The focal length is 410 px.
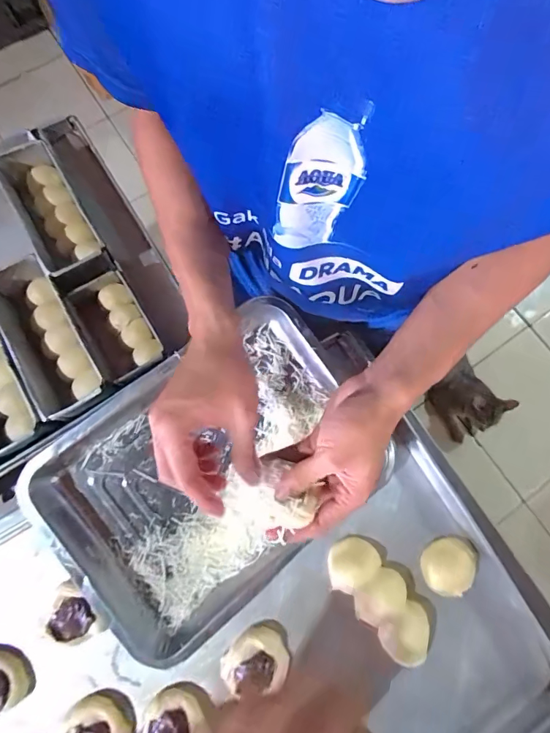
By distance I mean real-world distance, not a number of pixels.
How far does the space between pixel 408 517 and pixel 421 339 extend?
0.268 meters

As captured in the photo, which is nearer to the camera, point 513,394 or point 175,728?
point 175,728

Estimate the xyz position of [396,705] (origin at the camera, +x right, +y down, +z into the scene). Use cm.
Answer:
(14.0, 37.7, 53.0)

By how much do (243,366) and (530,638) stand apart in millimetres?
463

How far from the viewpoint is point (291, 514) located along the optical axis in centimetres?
35.0

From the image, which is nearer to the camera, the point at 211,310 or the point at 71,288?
the point at 211,310

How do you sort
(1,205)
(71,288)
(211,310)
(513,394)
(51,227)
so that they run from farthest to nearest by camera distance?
1. (513,394)
2. (1,205)
3. (51,227)
4. (71,288)
5. (211,310)

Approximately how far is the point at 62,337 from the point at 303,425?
13.23 inches

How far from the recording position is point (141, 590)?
497mm

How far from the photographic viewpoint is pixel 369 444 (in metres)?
0.336

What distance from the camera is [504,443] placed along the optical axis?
1.379m

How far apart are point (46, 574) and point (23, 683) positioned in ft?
0.327

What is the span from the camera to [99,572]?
1.573 feet

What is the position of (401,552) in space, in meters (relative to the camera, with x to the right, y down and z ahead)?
(0.149, 0.210, 0.518)

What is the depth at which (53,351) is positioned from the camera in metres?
0.547

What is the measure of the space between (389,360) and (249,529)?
0.268 m

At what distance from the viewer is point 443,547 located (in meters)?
0.509

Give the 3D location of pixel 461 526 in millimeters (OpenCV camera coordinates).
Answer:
(220, 180, 512)

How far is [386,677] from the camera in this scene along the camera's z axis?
1.615 feet

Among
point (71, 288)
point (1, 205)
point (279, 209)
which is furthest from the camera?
point (1, 205)

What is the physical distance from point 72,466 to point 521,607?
0.533 meters

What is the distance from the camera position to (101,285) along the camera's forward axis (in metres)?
0.558

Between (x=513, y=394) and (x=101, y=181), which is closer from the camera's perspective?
(x=101, y=181)
